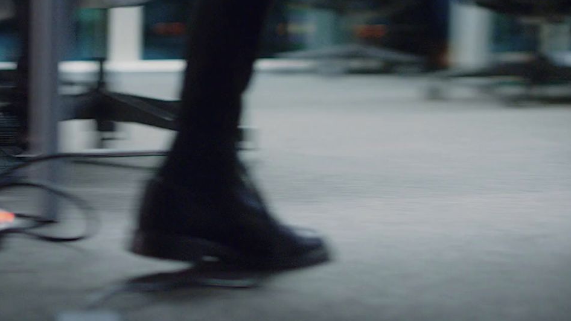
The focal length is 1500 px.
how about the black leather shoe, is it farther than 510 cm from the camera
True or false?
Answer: false
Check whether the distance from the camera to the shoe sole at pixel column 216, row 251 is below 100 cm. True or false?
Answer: false
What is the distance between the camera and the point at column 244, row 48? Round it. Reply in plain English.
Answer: The point at column 244, row 48 appears at a camera distance of 215 cm.
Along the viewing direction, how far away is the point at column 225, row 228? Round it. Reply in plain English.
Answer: Relative to the camera, the point at column 225, row 228 sits at a depth of 220 cm.
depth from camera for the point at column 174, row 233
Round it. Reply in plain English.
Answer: The estimated depth of the point at column 174, row 233 from the camera is 219 cm.
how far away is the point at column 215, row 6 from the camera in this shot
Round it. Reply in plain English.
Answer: The camera is separated from the point at column 215, row 6 by 214 cm.
